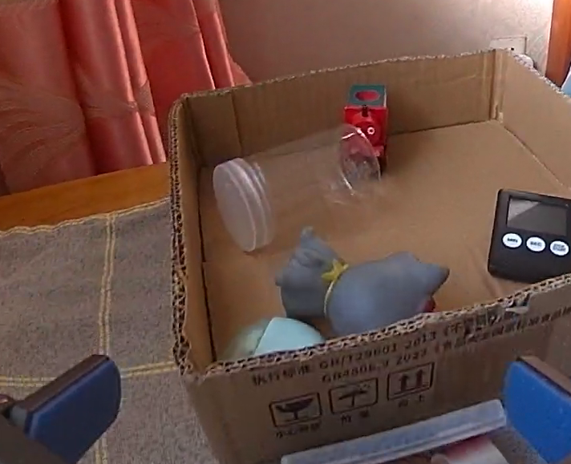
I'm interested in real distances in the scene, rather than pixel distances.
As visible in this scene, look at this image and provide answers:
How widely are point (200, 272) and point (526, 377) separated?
0.753 feet

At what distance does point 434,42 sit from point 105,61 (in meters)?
0.833

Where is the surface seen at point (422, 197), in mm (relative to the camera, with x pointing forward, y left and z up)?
(383, -89, 22)

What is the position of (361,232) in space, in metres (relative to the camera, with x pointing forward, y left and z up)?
(0.359, -0.046, 0.000)

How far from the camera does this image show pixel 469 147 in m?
0.425

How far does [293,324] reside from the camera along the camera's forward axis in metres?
0.276

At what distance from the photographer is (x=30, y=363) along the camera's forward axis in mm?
311

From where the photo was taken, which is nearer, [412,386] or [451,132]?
[412,386]

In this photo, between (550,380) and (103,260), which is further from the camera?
(103,260)

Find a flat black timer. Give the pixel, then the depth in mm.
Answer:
(533, 233), 321 mm

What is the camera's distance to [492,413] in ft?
0.696

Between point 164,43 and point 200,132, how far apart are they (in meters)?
0.320

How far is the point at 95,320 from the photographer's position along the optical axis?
335 millimetres

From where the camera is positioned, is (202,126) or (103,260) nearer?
(103,260)

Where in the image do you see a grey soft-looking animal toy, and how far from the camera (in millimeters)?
[361, 292], 266 millimeters

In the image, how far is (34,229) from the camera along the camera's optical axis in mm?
411

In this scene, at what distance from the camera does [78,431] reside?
112 mm

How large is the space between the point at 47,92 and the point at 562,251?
42.8cm

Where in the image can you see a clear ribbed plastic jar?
(297, 187)

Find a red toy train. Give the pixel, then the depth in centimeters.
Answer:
(366, 119), 37.7 centimeters

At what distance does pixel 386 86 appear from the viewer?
1.387 feet

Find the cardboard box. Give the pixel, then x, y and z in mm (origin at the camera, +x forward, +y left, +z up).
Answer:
(401, 388), at (235, -47, -64)

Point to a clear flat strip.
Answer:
(393, 441)
